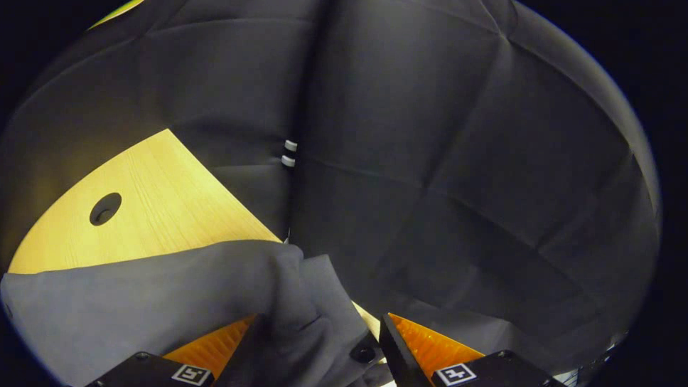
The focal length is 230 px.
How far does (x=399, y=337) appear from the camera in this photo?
95mm

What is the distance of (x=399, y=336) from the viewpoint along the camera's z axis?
0.096m

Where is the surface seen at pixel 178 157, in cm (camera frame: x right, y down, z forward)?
(-21.1, -6.1, 23.6)

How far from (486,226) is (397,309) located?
1.324ft

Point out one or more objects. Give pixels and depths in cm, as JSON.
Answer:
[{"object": "booth wall", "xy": [435, 173], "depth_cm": 37.9}]

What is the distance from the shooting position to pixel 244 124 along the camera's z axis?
1.260 feet

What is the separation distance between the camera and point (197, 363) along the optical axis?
2.18 inches

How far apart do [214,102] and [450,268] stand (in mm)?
625

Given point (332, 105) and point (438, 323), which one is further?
point (438, 323)

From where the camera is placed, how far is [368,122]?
370mm

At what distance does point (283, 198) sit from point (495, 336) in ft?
2.775

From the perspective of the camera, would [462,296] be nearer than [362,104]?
No

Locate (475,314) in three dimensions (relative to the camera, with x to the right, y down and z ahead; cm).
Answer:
(40.5, 38.4, 50.3)

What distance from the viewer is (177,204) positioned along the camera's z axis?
18.5 centimetres

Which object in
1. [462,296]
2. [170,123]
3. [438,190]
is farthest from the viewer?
[462,296]

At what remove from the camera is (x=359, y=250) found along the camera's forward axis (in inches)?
21.04

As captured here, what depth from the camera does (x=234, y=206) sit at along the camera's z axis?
0.201 meters

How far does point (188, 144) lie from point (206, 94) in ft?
0.371
